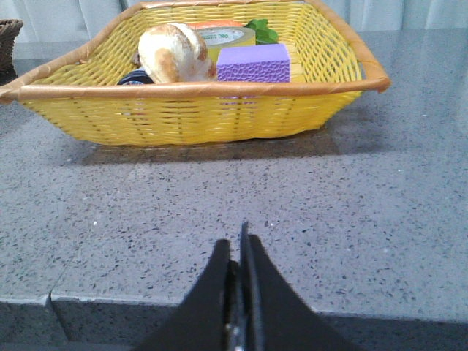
> Sideways adjustment for the purple block at (x=254, y=63)?
Right: 0.5 in.
> Give the vertical distance between the gripper's pointing direction and the purple block at (x=254, y=63) in the hand-mounted camera view.
Up: 1.8 in.
> What's the along-axis gap between the gripper tips and the purple block at (x=254, y=63)?
8.0 in.
